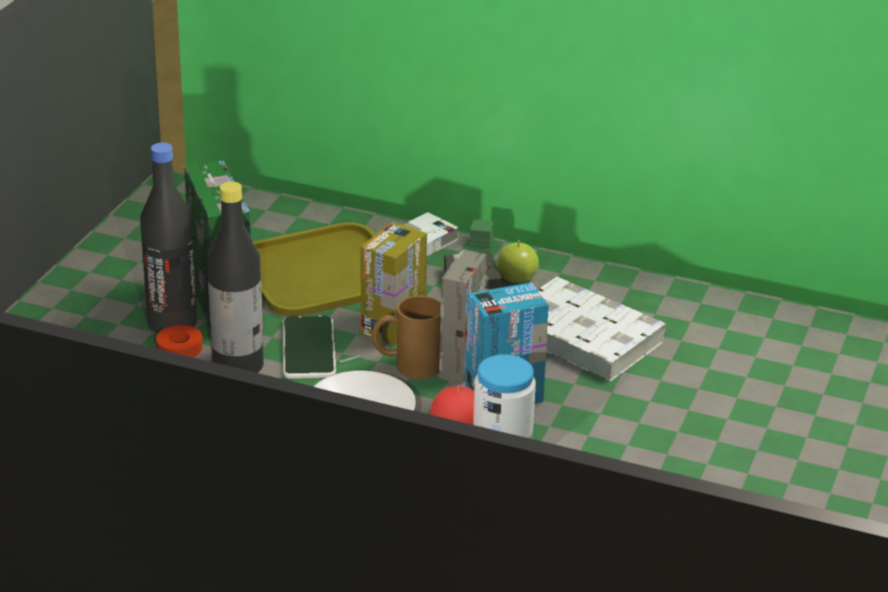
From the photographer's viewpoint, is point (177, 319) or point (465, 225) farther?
point (465, 225)

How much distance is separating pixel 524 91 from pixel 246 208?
0.59 meters

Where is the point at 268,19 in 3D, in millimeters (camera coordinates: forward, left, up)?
(3411, 299, 471)

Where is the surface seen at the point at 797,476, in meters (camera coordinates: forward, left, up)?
(2.768, -0.490, -0.250)

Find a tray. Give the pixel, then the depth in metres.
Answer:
[313, 268], 3.201 metres

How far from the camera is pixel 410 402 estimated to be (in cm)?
286.3

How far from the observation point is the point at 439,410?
278.8 cm

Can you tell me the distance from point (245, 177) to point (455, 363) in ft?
2.72

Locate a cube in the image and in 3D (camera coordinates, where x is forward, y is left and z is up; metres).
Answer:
(481, 233), at (3.260, -0.061, 0.102)

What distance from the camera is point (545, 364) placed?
2870mm

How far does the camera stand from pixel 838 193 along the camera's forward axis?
318.6 centimetres

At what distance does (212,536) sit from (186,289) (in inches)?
33.40

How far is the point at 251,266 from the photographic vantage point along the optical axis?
2.85 m

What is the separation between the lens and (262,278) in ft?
10.41

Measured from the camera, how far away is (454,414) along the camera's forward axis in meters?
2.78

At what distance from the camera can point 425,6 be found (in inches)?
129.41

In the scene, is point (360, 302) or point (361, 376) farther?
point (360, 302)

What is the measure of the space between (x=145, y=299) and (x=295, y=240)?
33.2cm

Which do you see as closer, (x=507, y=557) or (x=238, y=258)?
(x=507, y=557)
